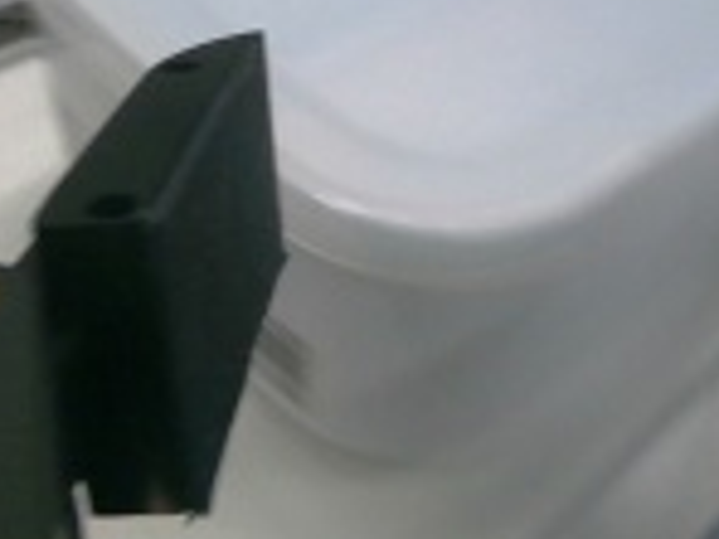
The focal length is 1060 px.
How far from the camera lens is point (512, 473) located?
17.9cm

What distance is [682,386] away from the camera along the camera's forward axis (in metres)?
0.191

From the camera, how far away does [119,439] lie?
0.088 meters

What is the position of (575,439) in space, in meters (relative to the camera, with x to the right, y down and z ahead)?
(0.038, 0.029, 0.183)

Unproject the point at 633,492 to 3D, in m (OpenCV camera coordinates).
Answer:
(0.099, 0.079, 0.379)

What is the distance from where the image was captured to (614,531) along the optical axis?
1.212 feet

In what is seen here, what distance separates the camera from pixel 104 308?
82mm

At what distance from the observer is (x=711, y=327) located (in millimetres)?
196

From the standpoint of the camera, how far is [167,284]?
0.081 meters

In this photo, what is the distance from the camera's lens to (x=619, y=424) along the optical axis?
186 millimetres

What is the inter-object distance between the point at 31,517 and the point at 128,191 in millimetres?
31

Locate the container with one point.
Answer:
(459, 21)
